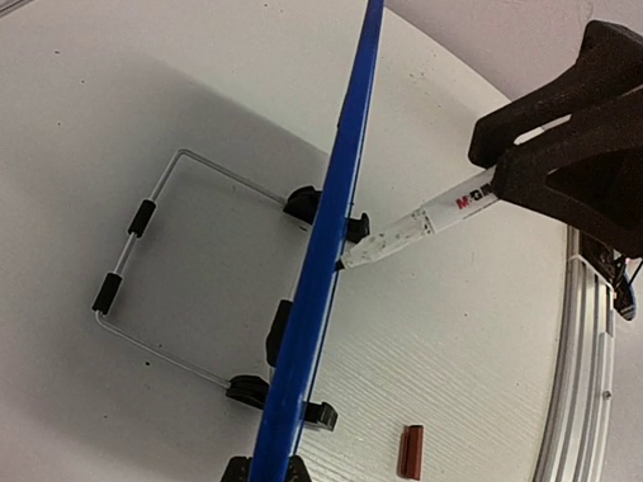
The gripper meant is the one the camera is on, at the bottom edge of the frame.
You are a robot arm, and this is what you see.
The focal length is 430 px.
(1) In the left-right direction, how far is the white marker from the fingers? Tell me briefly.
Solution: Something like 5.7 cm right.
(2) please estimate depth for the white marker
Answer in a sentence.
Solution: It's roughly 11.6 cm from the lens.
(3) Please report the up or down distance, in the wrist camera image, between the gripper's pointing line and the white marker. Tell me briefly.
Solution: Approximately 5.1 cm up.
